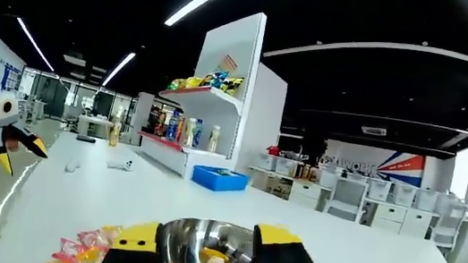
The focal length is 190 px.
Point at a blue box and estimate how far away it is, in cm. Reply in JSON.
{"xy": [207, 176], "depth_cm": 95.1}
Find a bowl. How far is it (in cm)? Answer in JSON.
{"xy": [187, 236], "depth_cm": 29.9}
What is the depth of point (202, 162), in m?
1.086
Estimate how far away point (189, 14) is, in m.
2.226
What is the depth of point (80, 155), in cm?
80.8
